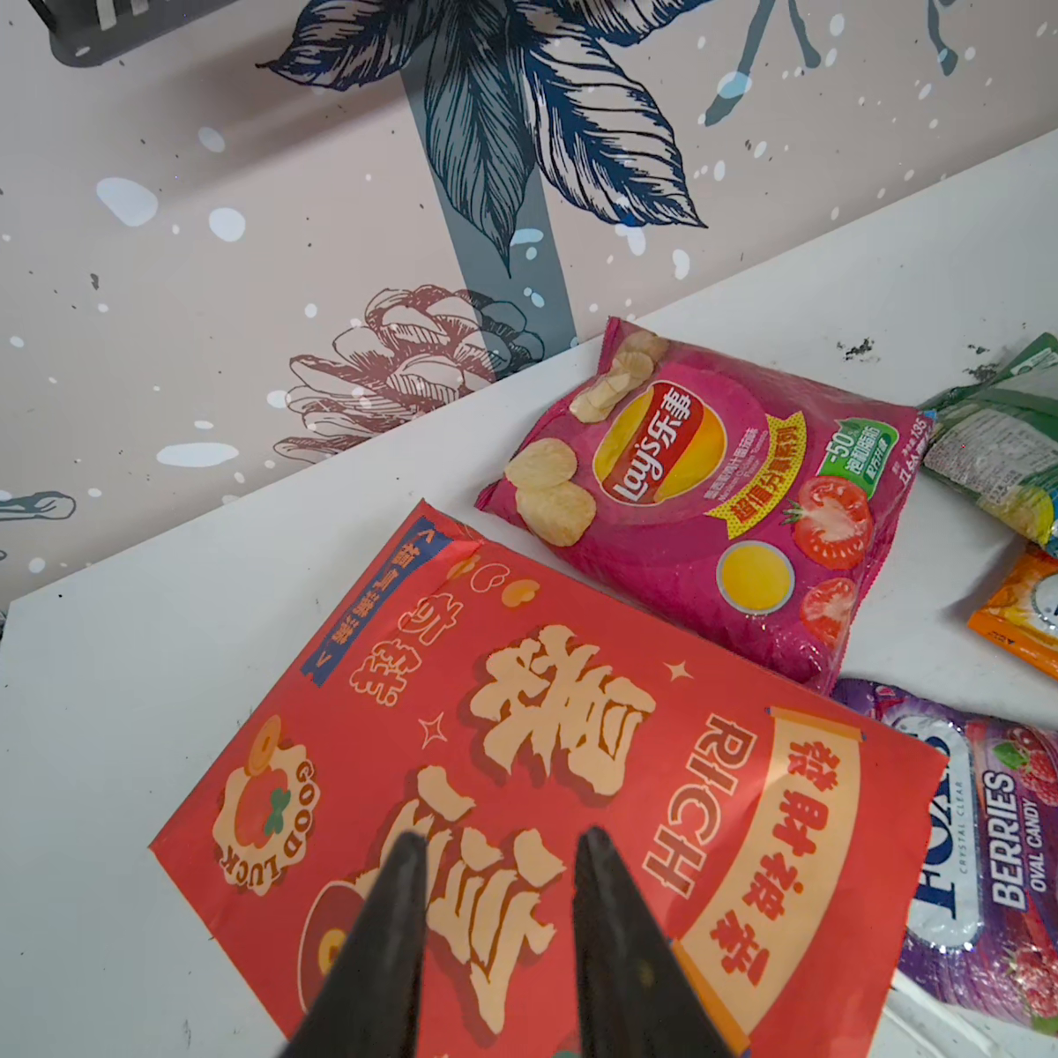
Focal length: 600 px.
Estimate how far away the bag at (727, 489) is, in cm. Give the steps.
True size ≈ 24.3 cm
Edges: (548, 410), (883, 558)
Size in pixels = √((883 − 548)² + (558 − 410)²) = 366 px
Distance from the camera = focal length × true size / size in pixels = 600 × 24.3 / 366 = 39.8 cm
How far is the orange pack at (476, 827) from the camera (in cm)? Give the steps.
True size ≈ 25.7 cm
Edges: (250, 719), (877, 1019)
Size in pixels = √((877 − 250)² + (1019 − 719)²) = 695 px
Distance from the camera = focal length × true size / size in pixels = 600 × 25.7 / 695 = 22.2 cm
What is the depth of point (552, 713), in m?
0.238
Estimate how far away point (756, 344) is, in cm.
51.4
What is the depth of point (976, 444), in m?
0.370
